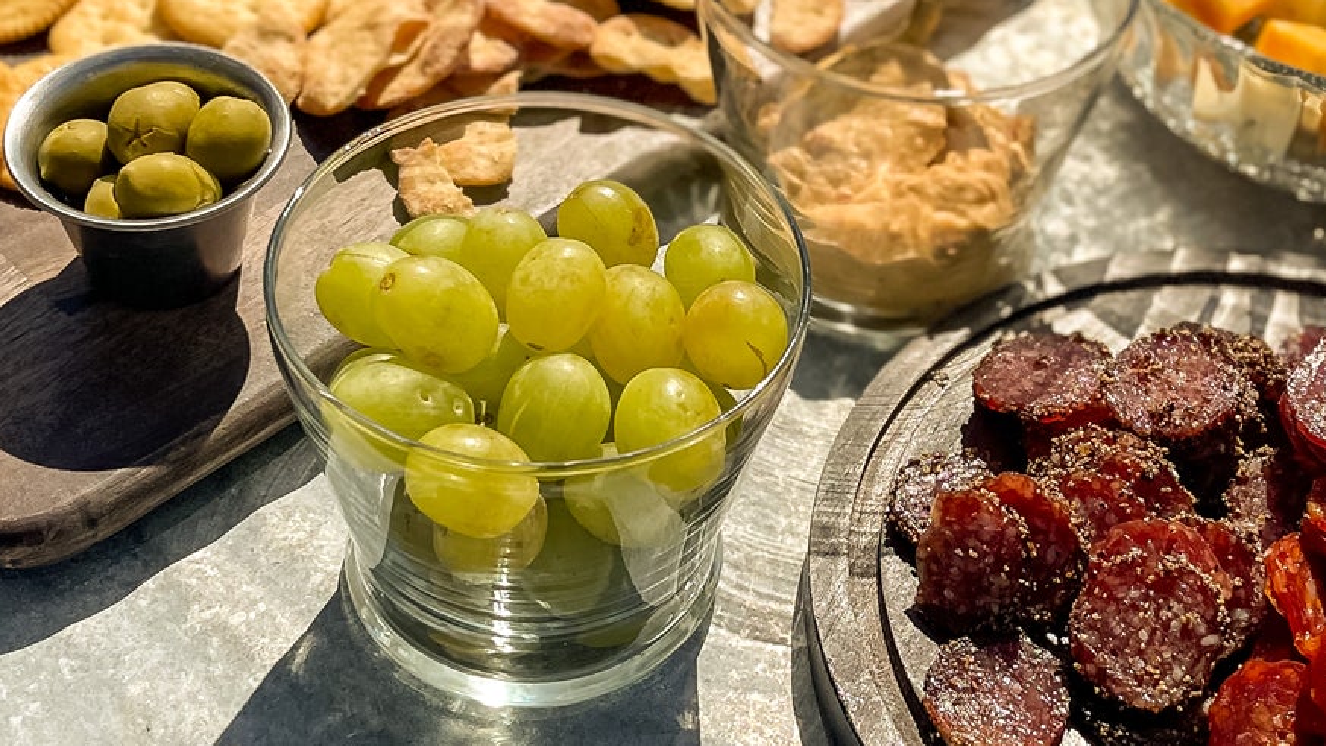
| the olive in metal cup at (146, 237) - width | 61 millimetres |
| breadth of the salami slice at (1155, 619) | 36 millimetres |
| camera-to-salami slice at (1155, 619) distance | 761 millimetres |
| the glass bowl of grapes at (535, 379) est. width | 104 millimetres |
